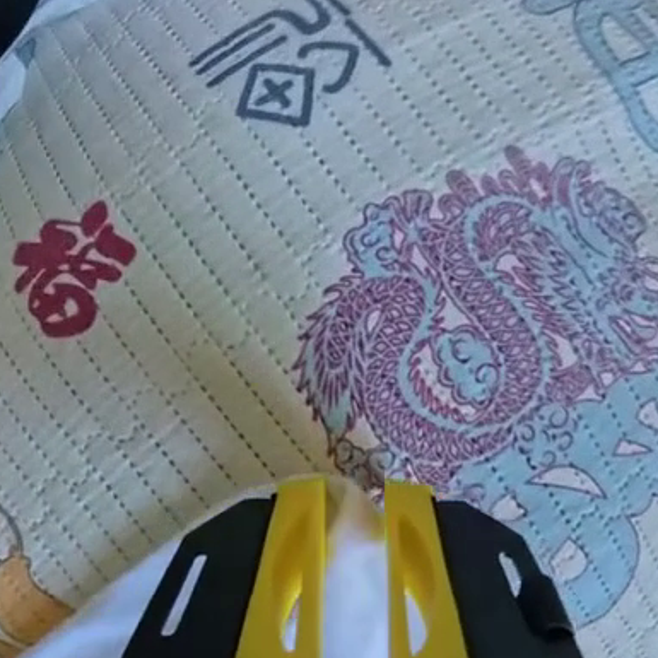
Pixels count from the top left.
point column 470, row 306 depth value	16.3cm
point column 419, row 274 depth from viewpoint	16.5cm
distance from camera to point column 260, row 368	16.3cm
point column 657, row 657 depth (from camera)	14.2cm
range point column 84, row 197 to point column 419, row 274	12.6cm
